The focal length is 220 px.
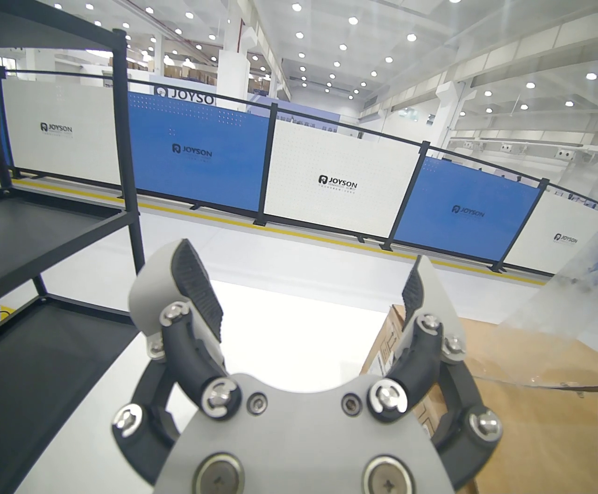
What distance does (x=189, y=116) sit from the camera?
1.988 m

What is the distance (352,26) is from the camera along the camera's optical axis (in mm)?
4460

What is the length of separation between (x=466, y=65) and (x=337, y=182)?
194.09 inches

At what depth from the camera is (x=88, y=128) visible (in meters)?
1.908

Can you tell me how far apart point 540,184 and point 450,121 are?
10.823ft

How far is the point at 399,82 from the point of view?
5479mm

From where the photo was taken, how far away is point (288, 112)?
6.605ft

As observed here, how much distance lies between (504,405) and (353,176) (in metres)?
2.257

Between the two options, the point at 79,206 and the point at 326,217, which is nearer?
the point at 79,206

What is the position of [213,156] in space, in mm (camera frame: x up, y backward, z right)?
(885, -2153, -894)

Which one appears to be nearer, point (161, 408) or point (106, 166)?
point (161, 408)

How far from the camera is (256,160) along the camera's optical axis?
7.128 feet

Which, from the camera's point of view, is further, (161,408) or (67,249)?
(67,249)

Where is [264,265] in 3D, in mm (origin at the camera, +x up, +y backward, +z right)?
(-141, -1780, -319)

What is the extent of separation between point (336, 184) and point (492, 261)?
2093 millimetres

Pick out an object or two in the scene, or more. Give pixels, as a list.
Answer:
- lifted tape (555, 308)

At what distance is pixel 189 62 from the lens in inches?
184.69

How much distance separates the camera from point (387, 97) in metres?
5.727
